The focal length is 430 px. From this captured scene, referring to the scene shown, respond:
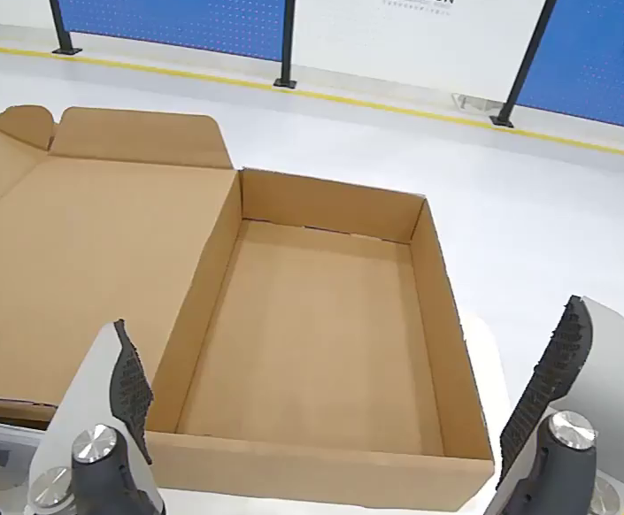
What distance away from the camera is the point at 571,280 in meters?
1.549

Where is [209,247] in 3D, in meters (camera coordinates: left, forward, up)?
(0.095, 0.385, 0.005)

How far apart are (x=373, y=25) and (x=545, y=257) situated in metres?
1.602

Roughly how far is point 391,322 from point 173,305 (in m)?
0.202

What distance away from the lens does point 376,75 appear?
8.491 ft

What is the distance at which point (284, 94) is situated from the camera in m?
2.526

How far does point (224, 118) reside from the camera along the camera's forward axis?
220.4cm

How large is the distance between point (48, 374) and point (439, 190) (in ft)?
6.020

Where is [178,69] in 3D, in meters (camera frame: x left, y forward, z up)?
(0.790, 2.606, 1.050)

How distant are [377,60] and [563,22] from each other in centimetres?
101.0

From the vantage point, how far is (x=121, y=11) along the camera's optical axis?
2.528 meters

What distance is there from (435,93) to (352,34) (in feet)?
1.930

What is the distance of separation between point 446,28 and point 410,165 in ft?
2.927

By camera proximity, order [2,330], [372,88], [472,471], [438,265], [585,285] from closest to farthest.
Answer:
[472,471] → [2,330] → [438,265] → [585,285] → [372,88]

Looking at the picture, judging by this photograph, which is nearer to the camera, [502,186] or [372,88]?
[502,186]

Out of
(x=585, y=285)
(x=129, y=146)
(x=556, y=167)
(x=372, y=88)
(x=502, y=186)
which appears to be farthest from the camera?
(x=372, y=88)

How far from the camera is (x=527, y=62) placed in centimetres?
238.6

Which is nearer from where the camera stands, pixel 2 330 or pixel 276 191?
pixel 2 330

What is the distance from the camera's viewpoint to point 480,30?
2.342 meters

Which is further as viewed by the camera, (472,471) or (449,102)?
(449,102)

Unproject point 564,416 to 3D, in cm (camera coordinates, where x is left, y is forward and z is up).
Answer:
(-4.6, 7.4, -3.0)

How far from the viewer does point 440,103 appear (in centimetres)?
266.4

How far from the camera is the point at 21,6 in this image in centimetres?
254.5
